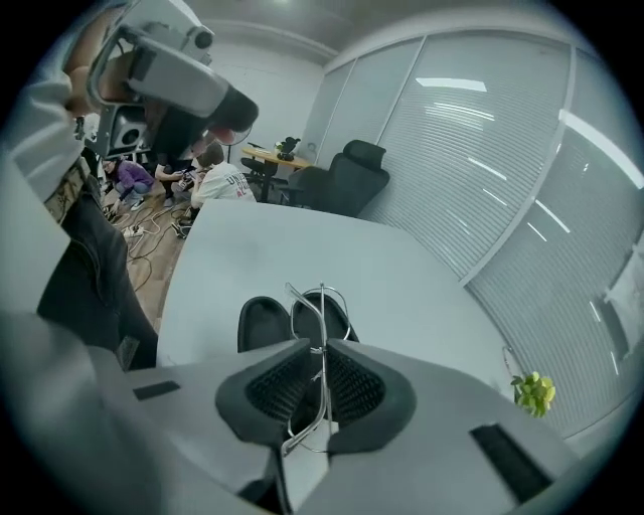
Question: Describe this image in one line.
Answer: A fisheye view from a gripper shows its jaws over a white table with a wire-like metal object and dark oval pieces, in an office with people in the background.

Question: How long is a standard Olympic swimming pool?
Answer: 50 metres

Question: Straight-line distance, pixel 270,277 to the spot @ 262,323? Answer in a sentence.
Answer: The 3D distance between pixel 270,277 and the spot @ 262,323 comes to 9.8 cm.

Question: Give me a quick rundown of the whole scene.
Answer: A gripper is over a white table, with a thin metal object and dark rounded shapes near its jaws. Behind the table are a black office chair, a wooden desk and a few people low down near cables on the floor. Large glass panels with blinds run along the right, and someone at the upper left is close to a grey and white device.

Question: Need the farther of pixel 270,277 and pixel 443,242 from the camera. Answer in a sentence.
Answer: Between pixel 270,277 and pixel 443,242, the greater distance from the camera belongs to pixel 443,242.

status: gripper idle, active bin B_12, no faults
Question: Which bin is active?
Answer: The active bin is B_12.

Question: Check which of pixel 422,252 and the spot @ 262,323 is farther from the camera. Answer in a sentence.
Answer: Checking pixel 422,252 against the spot @ 262,323, the farther from the camera turns out to be pixel 422,252.

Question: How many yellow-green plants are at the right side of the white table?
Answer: There is one.

